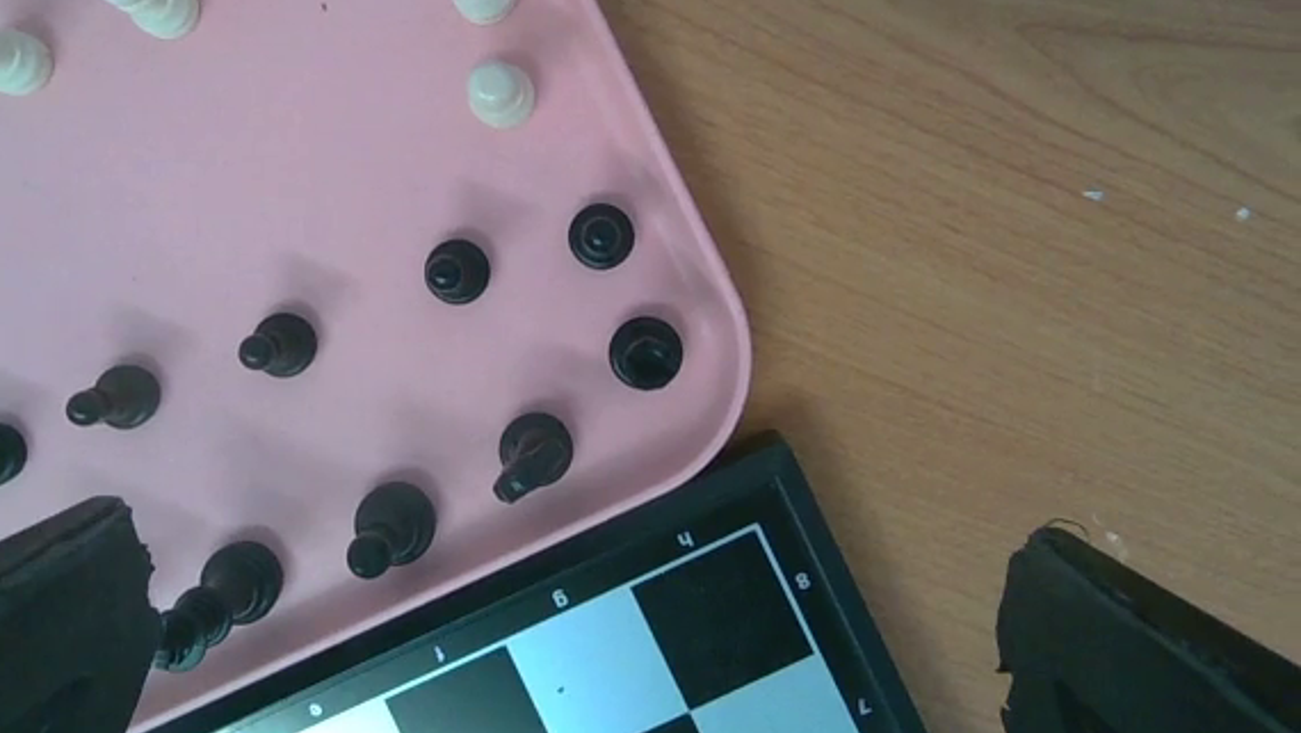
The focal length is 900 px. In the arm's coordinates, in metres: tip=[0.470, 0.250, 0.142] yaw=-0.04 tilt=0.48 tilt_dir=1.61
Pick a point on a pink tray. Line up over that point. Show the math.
Pink tray: pixel (254, 165)
Spot straight below the gripper: (605, 405)
Error right in the image ≈ -0.087 m
Error up in the image ≈ 0.059 m
Image right, in the arm's axes = (cos(yaw), sin(yaw)) = (cos(-0.04), sin(-0.04)) = (0.999, -0.040)
Image up, in the arm's axes = (-sin(yaw), cos(yaw)) = (0.040, 0.999)
Move = error right × image right + error up × image up = -0.087 × (0.999, -0.040) + 0.059 × (0.040, 0.999) = (-0.085, 0.062) m
Target = tip + move = (0.470, 0.250) + (-0.085, 0.062) = (0.385, 0.312) m
Distance to move = √((-0.085)² + 0.062²) = 0.105 m
Lined up already (within 0.02 m)? 0.105 ≥ 0.02, so no
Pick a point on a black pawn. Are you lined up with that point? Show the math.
Black pawn: pixel (396, 519)
Spot straight below the gripper: (605, 405)
Error right in the image ≈ -0.049 m
Error up in the image ≈ -0.026 m
Image right, in the arm's axes = (cos(yaw), sin(yaw)) = (cos(-0.04), sin(-0.04)) = (0.999, -0.040)
Image up, in the arm's axes = (-sin(yaw), cos(yaw)) = (0.040, 0.999)
Move = error right × image right + error up × image up = -0.049 × (0.999, -0.040) + (-0.026) × (0.040, 0.999) = (-0.050, -0.024) m
Target = tip + move = (0.470, 0.250) + (-0.050, -0.024) = (0.420, 0.226) m
Distance to move = √((-0.050)² + (-0.024)²) = 0.055 m
Lined up (within 0.02 m)? 0.055 ≥ 0.02, so no
